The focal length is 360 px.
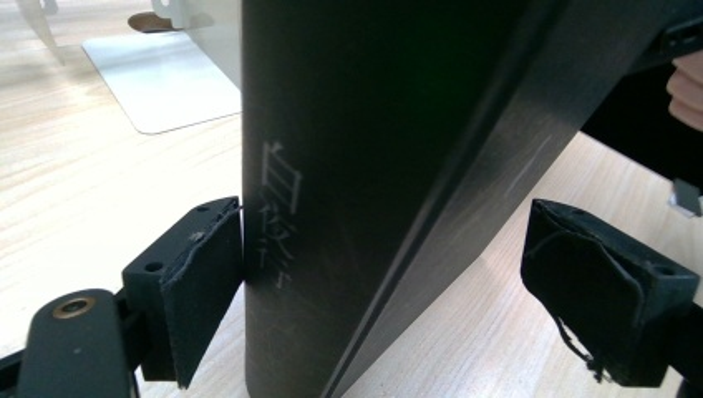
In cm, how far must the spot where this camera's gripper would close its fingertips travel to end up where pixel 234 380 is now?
9.9

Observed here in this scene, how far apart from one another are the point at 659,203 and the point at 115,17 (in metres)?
0.514

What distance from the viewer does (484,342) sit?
0.608 ft

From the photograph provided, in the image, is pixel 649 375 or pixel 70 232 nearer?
pixel 649 375

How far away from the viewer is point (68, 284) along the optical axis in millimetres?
161

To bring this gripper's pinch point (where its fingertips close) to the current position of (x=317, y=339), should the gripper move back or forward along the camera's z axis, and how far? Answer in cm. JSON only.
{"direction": "back", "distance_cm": 3.9}

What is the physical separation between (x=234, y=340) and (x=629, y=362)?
0.474 feet

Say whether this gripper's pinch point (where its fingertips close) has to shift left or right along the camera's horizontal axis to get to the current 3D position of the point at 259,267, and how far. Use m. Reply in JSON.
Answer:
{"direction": "left", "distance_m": 0.029}

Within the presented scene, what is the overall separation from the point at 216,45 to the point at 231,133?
0.089m

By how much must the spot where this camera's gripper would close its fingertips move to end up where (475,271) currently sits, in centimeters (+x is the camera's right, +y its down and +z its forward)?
(6.5, 3.8, 10.4)

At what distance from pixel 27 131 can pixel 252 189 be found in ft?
0.776

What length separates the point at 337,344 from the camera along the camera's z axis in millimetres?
70

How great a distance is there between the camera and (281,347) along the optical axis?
0.289ft

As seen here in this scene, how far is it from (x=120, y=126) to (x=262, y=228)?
0.727 ft

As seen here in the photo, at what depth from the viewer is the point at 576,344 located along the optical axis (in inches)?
7.74

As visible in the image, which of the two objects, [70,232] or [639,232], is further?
[639,232]

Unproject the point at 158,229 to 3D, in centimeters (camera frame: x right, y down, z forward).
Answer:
(-10.1, 1.7, 18.9)

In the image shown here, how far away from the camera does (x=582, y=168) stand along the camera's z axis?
324 millimetres

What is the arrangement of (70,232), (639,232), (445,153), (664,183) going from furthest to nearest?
(664,183) > (639,232) > (70,232) > (445,153)

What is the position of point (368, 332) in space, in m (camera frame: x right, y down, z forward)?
(0.004, 0.025, 0.067)

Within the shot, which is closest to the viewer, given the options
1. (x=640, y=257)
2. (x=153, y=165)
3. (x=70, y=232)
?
(x=640, y=257)

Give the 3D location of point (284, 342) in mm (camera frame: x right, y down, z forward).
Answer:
(-15, 34, 86)

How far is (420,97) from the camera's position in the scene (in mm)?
40

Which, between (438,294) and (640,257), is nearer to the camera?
(640,257)

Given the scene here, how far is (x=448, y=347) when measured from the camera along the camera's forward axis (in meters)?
0.179

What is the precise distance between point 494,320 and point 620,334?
0.465 feet

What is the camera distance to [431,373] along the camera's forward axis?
16.9 cm
